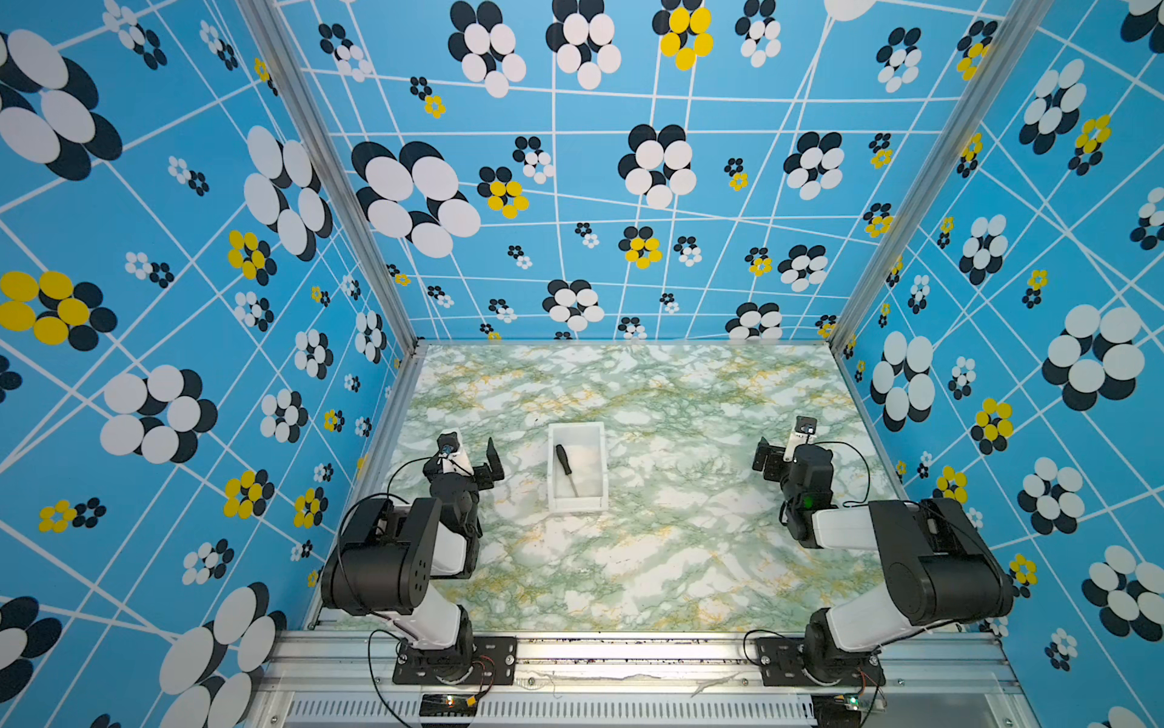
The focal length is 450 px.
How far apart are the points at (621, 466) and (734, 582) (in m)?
0.32
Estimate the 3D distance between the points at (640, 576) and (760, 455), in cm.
33.1
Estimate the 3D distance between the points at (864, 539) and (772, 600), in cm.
30.7
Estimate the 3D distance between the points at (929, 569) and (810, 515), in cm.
24.0
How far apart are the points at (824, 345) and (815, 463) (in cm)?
62.1
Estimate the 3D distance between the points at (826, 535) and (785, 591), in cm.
22.3
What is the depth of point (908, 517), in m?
0.50
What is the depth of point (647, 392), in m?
1.12
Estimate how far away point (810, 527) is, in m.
0.70
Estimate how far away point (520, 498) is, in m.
0.94
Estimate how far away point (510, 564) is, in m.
0.86
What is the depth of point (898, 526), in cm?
48.9
